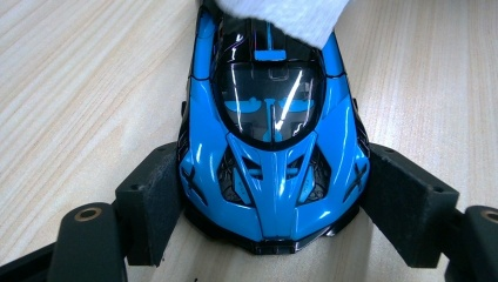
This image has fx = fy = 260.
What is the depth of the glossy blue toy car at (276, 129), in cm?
8.7
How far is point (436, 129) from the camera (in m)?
0.118
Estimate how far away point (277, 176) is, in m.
0.086
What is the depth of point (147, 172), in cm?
7.0
